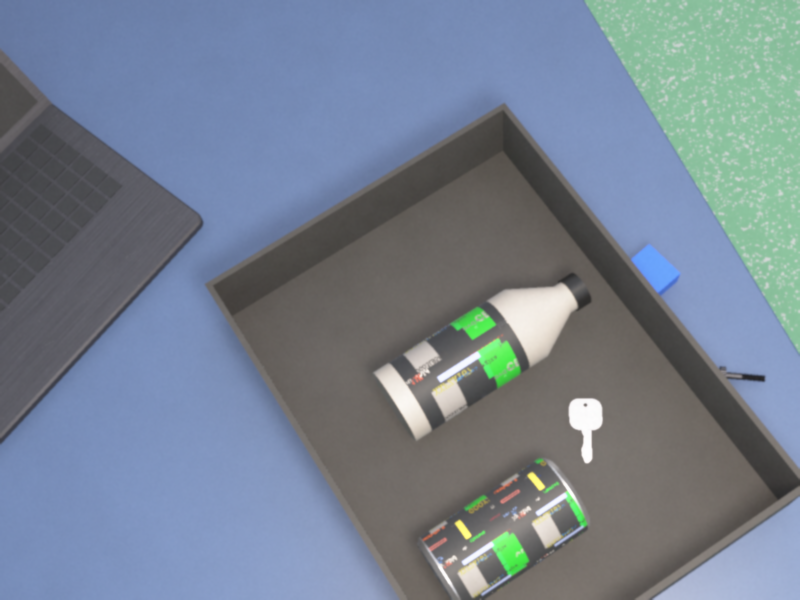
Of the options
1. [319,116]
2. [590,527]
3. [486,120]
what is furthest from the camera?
[319,116]

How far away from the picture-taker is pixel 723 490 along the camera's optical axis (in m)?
0.893

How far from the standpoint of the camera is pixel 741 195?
1.914m

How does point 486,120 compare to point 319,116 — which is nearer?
point 486,120

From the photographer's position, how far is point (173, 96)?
1079 millimetres

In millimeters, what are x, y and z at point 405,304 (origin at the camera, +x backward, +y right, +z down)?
(-975, 5, 4)

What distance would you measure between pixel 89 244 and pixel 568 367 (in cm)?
44.5

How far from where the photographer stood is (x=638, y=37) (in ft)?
6.720

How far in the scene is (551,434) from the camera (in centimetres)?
92.2

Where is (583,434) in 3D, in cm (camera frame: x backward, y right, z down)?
(-91.7, 15.1, 11.1)

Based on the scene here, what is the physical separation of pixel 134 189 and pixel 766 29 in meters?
1.413

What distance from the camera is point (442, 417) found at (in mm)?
892

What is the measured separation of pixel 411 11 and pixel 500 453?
451mm

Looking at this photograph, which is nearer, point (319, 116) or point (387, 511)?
point (387, 511)

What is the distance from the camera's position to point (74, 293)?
996 mm

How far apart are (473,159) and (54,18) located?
462mm

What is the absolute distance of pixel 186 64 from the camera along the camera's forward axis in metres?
1.091
